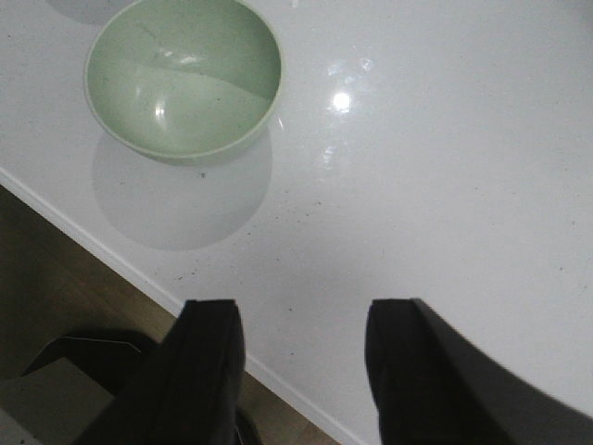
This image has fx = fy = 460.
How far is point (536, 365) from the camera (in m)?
0.314
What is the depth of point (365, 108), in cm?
37.6
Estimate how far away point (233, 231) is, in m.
0.338
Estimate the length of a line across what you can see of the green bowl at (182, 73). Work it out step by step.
Real size ≈ 12.7 cm
Edges: (85, 82), (280, 82)
Size in pixels = 280 − 85 = 195 px
